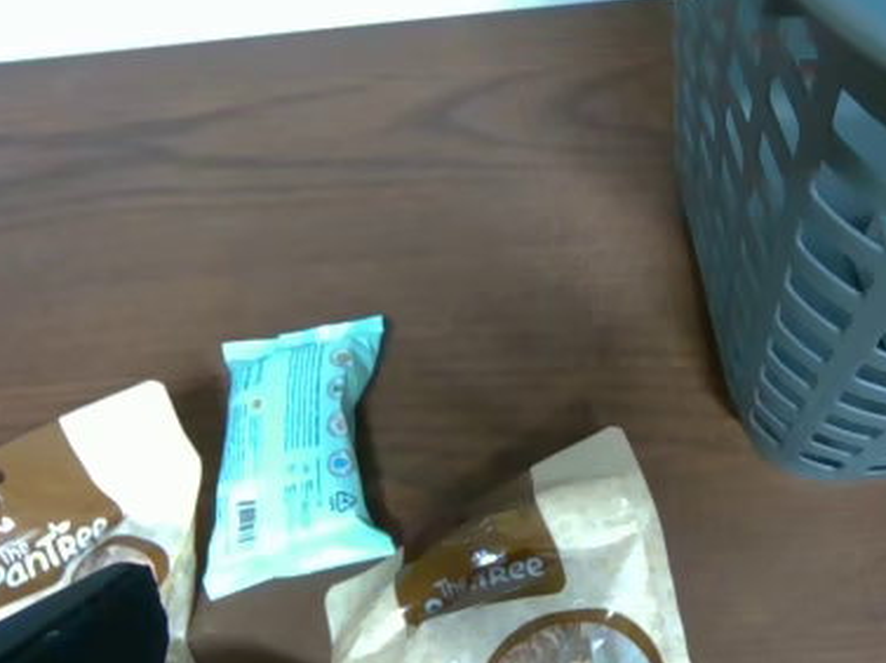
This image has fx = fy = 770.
From the fingertips, the distance to the tan PanTree pouch at x=508, y=631 comes to 21 cm.
Along the gripper's pointing direction, the teal packet at x=294, y=527 lies ahead of the fingertips by 19 cm.
The teal packet at x=294, y=527 is positioned to the gripper's left.
